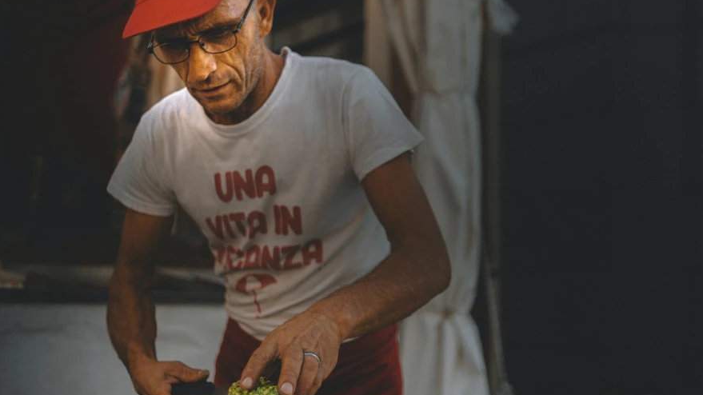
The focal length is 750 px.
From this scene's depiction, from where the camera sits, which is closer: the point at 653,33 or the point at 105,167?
the point at 105,167

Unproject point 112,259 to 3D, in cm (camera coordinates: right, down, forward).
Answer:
(-72, 19, 227)

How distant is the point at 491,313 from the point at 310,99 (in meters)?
1.55

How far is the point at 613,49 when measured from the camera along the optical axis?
3905 mm

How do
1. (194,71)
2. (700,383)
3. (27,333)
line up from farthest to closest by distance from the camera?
(700,383) > (27,333) > (194,71)

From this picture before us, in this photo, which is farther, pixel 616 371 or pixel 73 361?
pixel 616 371

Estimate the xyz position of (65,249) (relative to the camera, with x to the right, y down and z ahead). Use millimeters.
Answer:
(-908, 164, 2408)

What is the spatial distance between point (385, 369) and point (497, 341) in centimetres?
126

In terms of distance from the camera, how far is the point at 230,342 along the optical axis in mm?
2031

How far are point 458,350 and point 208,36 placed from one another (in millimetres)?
1667

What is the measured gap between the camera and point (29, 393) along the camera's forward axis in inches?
89.9

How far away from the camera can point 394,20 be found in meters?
2.94

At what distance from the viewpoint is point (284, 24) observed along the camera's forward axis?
327 centimetres

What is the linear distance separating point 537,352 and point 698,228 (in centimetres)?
111

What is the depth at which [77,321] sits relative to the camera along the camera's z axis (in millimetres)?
2374

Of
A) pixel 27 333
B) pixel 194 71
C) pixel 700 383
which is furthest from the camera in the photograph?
pixel 700 383

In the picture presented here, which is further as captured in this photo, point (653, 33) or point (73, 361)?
point (653, 33)

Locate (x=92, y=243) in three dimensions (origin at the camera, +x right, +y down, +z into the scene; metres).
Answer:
(-0.80, 0.14, 2.33)

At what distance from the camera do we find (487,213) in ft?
11.5

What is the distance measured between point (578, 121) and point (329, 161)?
8.63 ft

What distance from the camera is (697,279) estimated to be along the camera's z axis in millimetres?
3704

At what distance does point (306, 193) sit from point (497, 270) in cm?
204

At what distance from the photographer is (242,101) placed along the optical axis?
5.71 feet
